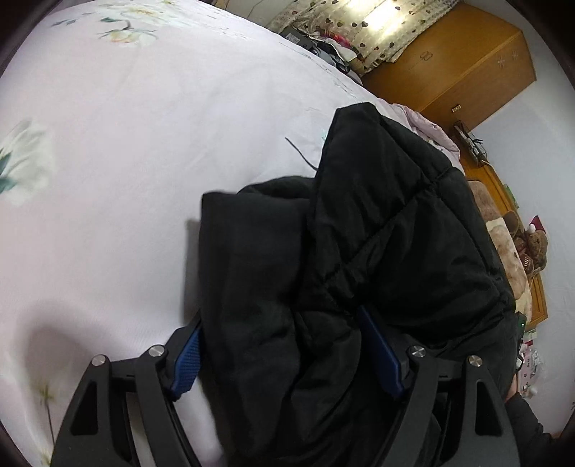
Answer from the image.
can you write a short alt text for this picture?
a gripper reaches over a puffy piece of black fabric lying on a pale flowered sheet.
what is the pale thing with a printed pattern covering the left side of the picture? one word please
bedsheet
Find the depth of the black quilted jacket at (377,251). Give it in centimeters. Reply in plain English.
About 10.0 cm.
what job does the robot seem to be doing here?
handling a piece of clothing or fabric
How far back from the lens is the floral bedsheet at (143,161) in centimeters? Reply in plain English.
Looks like 9.7 cm.
